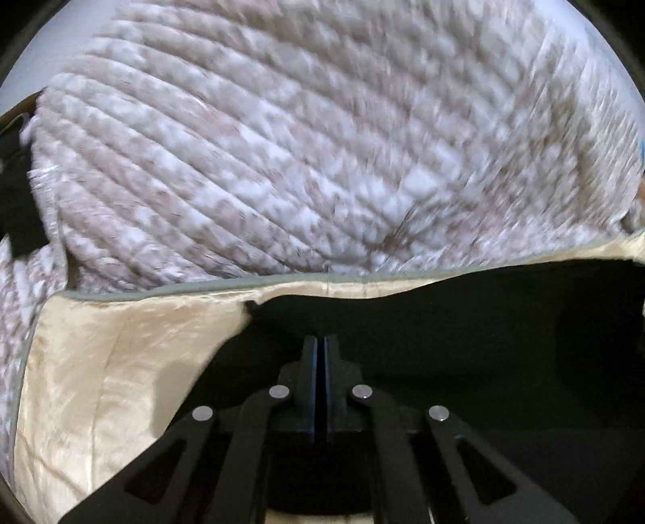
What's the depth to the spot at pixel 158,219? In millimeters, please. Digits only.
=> 235
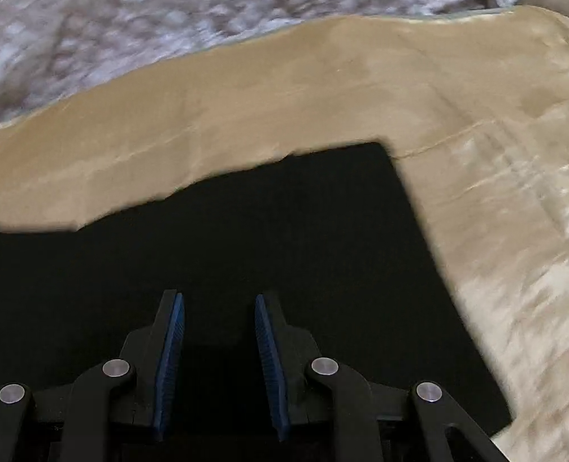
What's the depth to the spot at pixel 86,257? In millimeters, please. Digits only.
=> 175
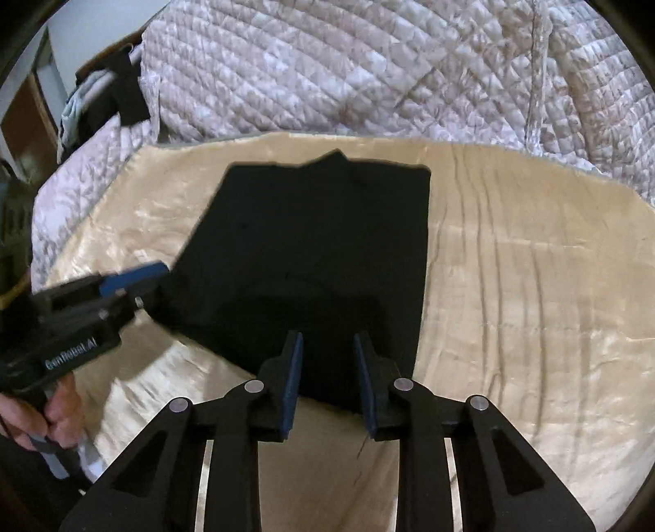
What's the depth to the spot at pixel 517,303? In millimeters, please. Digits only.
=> 132
